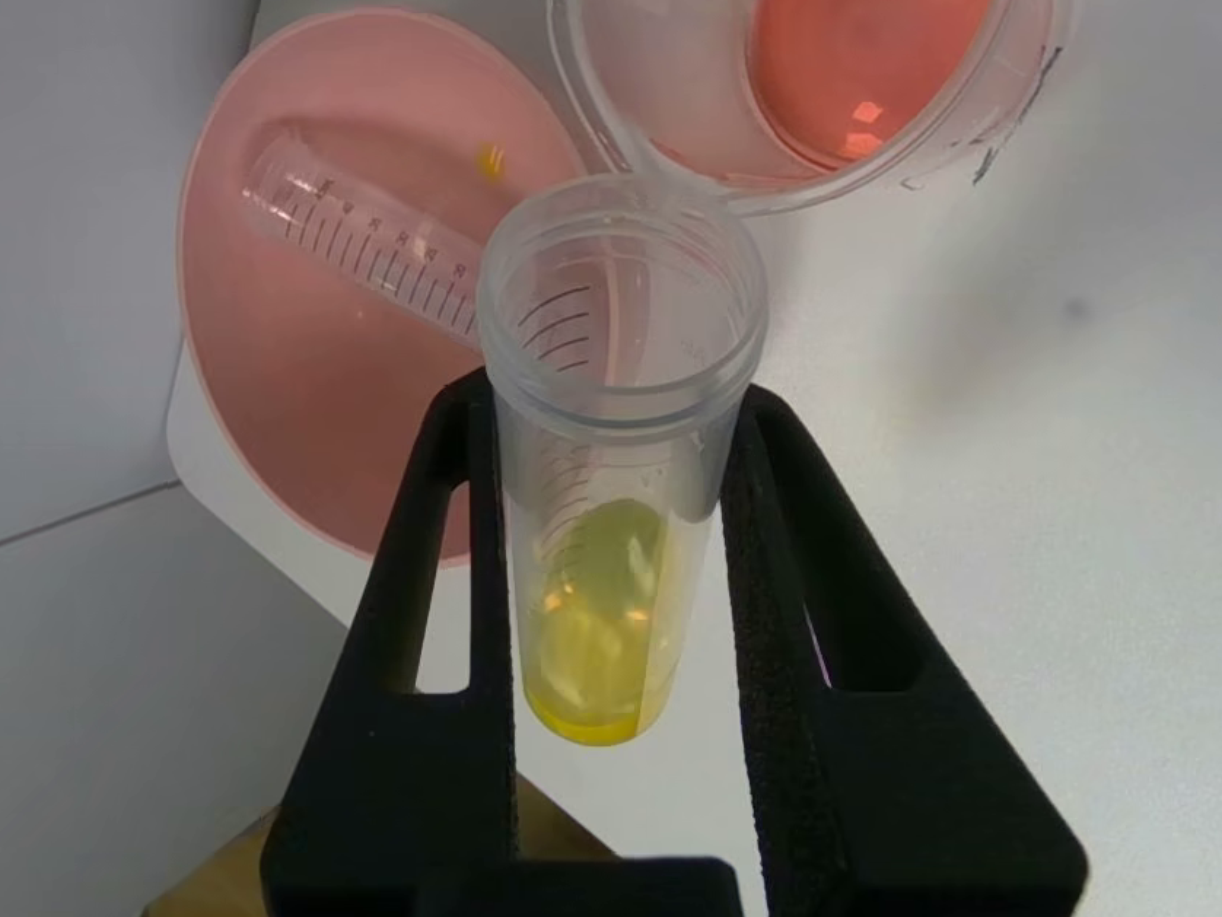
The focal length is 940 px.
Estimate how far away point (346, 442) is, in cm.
30.7
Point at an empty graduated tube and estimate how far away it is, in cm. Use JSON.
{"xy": [357, 235], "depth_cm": 27.2}
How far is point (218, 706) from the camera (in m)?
0.631
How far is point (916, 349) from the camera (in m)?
0.255
